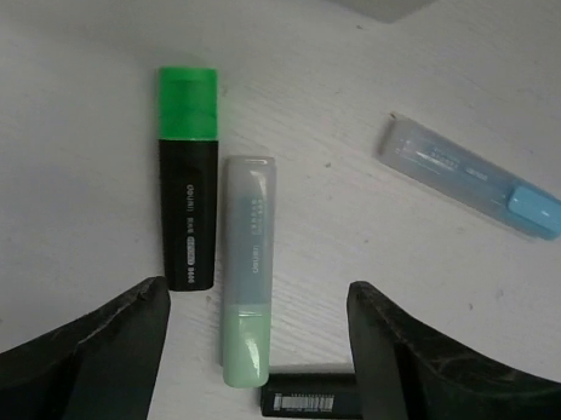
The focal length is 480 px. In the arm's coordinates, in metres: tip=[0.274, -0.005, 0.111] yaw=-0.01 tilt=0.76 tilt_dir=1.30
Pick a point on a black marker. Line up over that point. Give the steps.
Black marker: pixel (187, 90)
Where the gripper would land: (221, 244)
Offset right in the image ≈ -0.016 m
Offset up in the image ≈ 0.071 m
Image right, in the arm's axes = (cos(yaw), sin(yaw)) = (cos(-0.01), sin(-0.01)) = (1.000, -0.010)
Image up, in the arm's axes = (-sin(yaw), cos(yaw)) = (0.010, 1.000)
Move = offset right · image right + offset up · image up = -0.016 · (1.000, -0.010) + 0.071 · (0.010, 1.000) = (-0.015, 0.071) m
New position = tip + move = (0.274, -0.005) + (-0.015, 0.071) = (0.259, 0.066) m
Length of the move = √((-0.015)² + 0.071²) = 0.073 m
Already lined up (within 0.02 m)? 0.073 ≥ 0.02, so no
